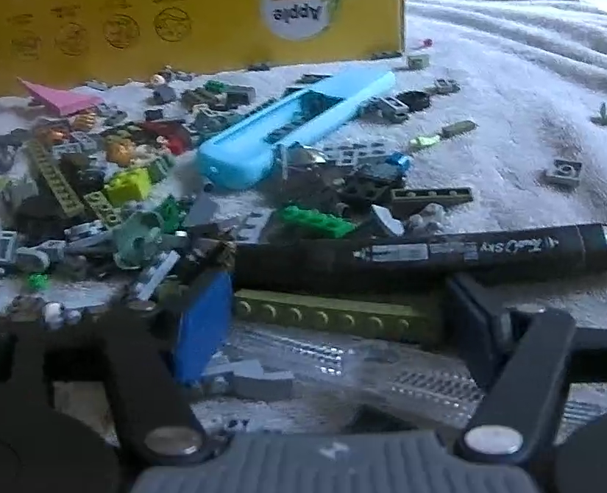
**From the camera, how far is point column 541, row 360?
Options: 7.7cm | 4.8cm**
7.7cm

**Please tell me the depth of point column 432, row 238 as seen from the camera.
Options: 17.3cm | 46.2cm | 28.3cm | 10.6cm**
17.3cm

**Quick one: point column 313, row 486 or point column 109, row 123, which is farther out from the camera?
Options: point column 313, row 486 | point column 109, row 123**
point column 109, row 123

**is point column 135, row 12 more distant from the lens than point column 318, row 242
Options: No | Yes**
Yes

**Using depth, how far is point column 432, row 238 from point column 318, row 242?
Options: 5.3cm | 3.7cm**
3.7cm

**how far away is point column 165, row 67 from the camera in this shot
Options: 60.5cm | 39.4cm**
39.4cm

